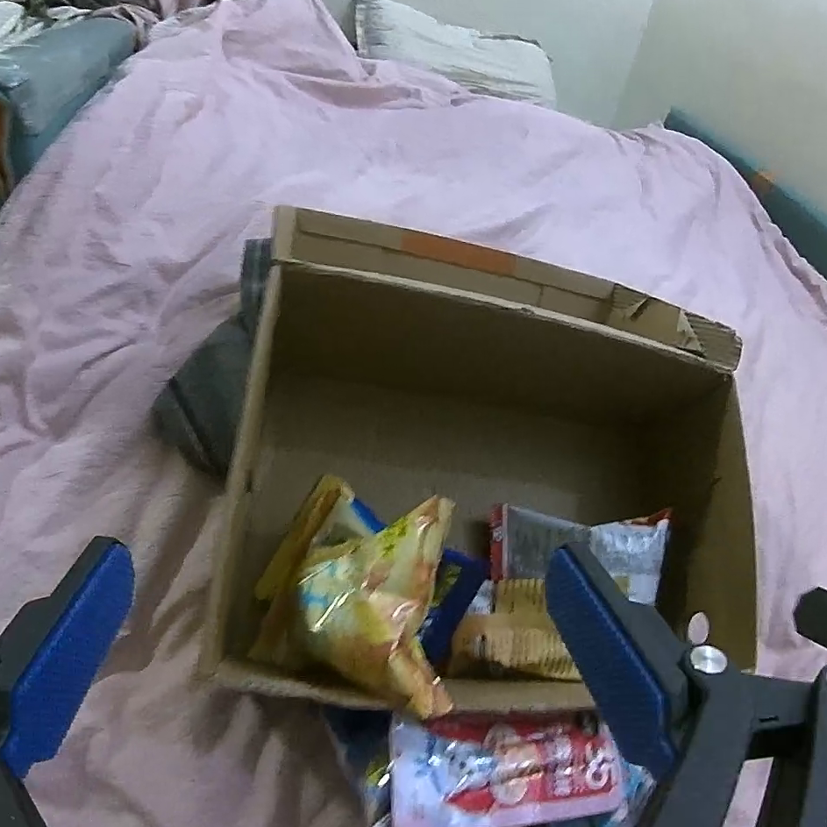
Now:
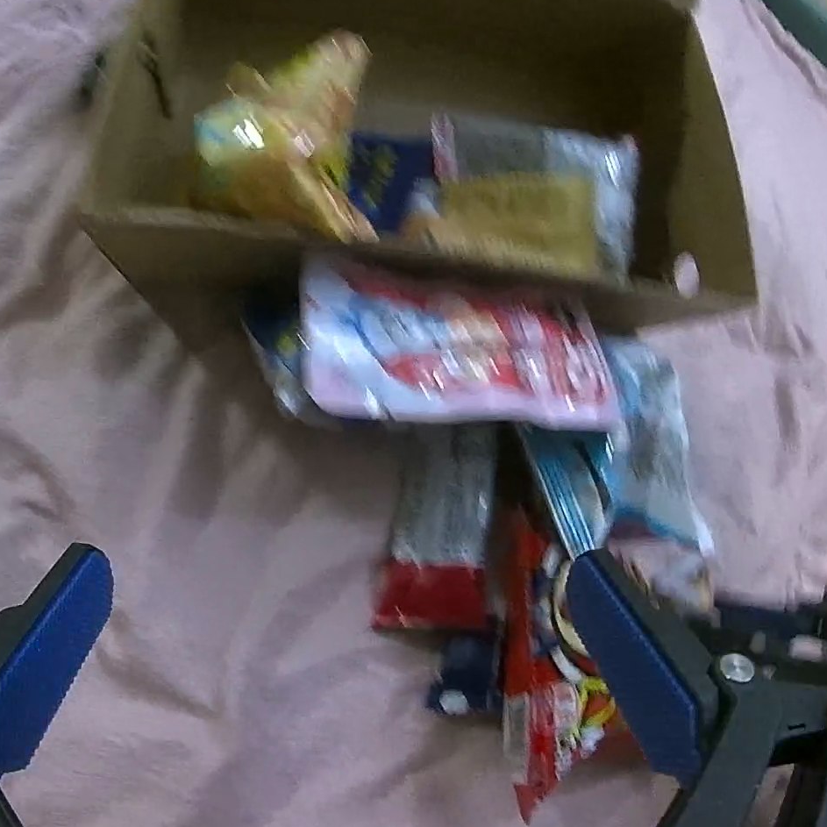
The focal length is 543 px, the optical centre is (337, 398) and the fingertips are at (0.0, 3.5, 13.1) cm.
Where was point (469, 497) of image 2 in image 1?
out of view
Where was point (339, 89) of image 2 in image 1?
[429, 560]
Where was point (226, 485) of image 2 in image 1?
out of view
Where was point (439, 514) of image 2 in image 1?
out of view
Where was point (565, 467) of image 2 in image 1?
out of view
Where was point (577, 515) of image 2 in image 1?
out of view
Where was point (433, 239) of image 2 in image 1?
[485, 639]
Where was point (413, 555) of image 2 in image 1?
out of view
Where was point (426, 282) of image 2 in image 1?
[485, 720]
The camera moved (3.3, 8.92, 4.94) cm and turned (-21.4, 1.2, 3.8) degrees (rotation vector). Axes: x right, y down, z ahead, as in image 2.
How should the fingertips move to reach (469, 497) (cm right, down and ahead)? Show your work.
In image 1: out of view, so can't triangulate
Depth by eye ≈ 19.7 cm
Right of the camera ≈ 4.9 cm
Down from the camera ≈ 3.7 cm
Offset = (right, down, depth) − fingertips = (4.9, 3.7, 19.7) − (0.0, 3.5, 13.1) = (4.9, 0.2, 6.6) cm
Between the fingers? no
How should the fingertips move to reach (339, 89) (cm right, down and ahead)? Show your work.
In image 1: (429, 560)
Lens distortion: too large to triangulate
Depth by eye ≈ 16.6 cm
Right of the camera ≈ 0.1 cm
Down from the camera ≈ -10.7 cm
Offset = (right, down, depth) − fingertips = (0.1, -10.7, 16.6) − (0.0, 3.5, 13.1) = (0.1, -14.2, 3.5) cm
Between the fingers? no
